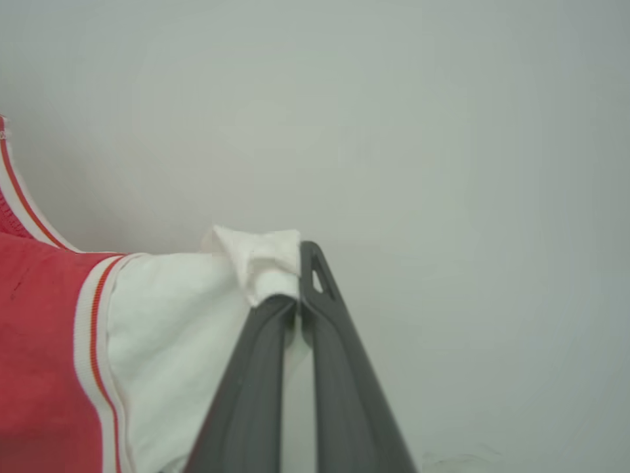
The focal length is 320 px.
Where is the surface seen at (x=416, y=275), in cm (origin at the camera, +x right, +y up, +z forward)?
(10.5, -4.1, 34.0)

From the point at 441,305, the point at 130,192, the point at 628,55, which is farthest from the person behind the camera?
the point at 441,305

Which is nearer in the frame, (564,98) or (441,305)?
(564,98)

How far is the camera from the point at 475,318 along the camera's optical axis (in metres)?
0.35

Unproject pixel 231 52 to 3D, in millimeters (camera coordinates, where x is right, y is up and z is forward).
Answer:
(-70, 155, 260)

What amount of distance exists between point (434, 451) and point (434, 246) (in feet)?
1.02

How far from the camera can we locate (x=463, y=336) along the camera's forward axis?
1.182 feet

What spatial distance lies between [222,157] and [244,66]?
0.268 ft

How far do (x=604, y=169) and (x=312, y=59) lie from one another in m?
0.25

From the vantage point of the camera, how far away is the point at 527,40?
234 mm

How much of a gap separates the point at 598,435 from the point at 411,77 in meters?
0.47

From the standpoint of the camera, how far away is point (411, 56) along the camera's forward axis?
24.2cm

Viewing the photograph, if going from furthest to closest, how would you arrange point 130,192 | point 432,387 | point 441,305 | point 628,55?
1. point 432,387
2. point 441,305
3. point 130,192
4. point 628,55

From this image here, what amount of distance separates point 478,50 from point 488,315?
0.838 feet

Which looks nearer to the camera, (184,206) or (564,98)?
(564,98)

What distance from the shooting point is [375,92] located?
0.25 m

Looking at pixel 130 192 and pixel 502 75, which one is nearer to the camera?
pixel 502 75

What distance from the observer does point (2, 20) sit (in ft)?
0.82

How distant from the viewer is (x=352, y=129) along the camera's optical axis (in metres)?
0.27

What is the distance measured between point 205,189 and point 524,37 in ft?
0.95

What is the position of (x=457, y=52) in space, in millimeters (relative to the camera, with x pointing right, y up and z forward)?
(106, 137, 240)

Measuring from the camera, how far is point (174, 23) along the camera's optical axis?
25.3 cm

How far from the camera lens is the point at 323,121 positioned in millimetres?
273
